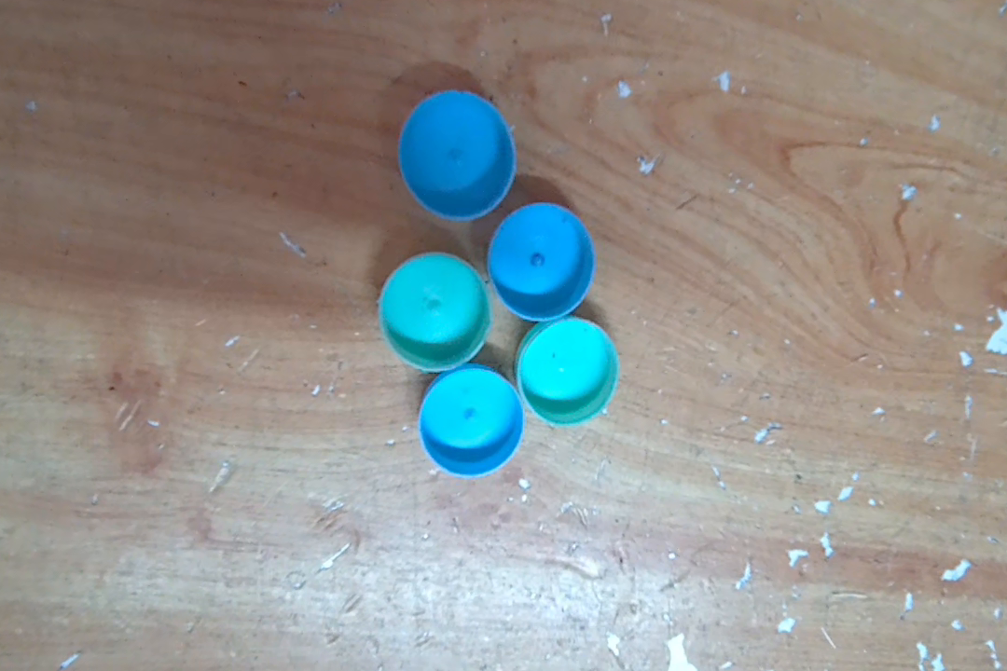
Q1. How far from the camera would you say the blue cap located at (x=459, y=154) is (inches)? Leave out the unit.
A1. 5.7

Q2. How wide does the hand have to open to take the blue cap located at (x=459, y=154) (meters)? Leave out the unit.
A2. 0.027

